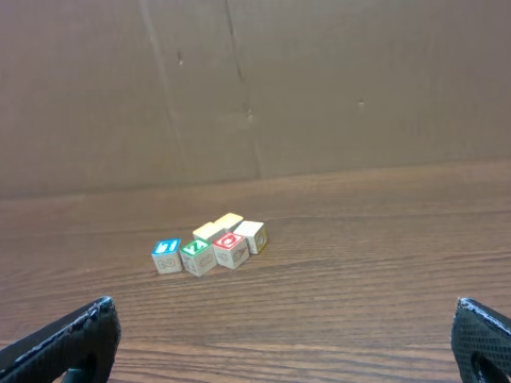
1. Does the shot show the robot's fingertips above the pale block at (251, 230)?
no
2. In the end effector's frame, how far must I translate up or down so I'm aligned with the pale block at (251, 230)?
15.4 cm down
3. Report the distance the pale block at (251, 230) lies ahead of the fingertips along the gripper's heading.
30.1 cm
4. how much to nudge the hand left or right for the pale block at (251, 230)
4.2 cm to the left
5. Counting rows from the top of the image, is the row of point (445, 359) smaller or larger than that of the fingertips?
larger
